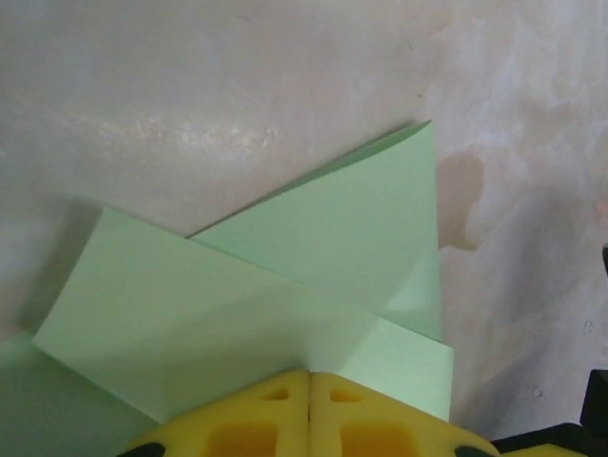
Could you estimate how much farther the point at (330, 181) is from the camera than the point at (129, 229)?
around 0.021 metres
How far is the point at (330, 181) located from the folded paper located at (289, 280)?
around 0.019 metres
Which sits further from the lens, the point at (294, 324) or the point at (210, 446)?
the point at (294, 324)
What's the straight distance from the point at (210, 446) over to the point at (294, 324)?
around 0.027 metres
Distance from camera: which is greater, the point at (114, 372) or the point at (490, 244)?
the point at (490, 244)
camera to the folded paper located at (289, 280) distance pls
around 0.085 metres
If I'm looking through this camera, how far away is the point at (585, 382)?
around 0.247 metres
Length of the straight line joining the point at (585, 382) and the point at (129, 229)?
around 0.265 metres
